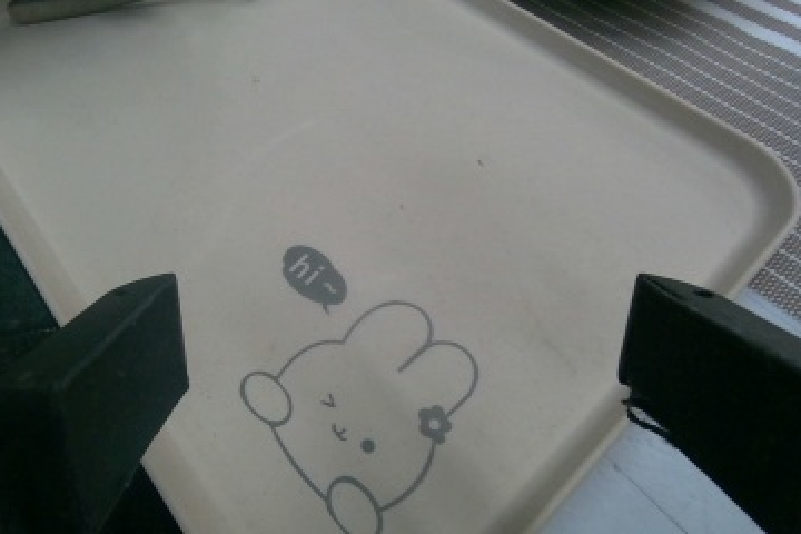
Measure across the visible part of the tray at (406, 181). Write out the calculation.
Actual span ~ 28.1 cm
Edge pixels: (27, 265), (759, 265)
Span in the image = 759 - 27 = 732 px
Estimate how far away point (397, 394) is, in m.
0.170
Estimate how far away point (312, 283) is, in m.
0.192
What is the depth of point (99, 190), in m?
0.218
